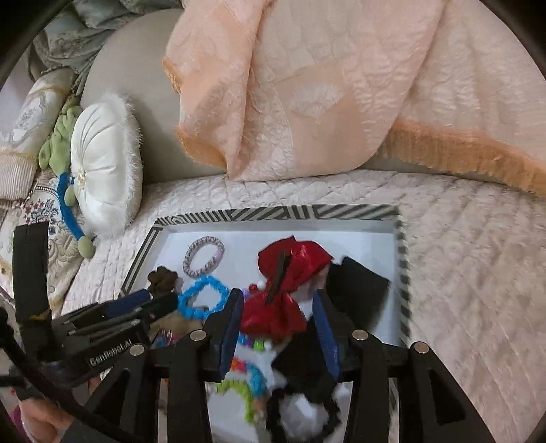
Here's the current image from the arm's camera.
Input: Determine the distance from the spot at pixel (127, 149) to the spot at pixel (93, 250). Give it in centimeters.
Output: approx 34.7cm
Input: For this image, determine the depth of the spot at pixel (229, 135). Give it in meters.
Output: Approximately 0.274m.
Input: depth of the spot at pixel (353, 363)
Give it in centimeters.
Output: Around 6.4cm.
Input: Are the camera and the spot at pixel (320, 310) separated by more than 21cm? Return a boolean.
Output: false
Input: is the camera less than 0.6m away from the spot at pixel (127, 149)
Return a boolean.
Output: true
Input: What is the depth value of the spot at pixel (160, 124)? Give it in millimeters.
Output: About 355mm from the camera.
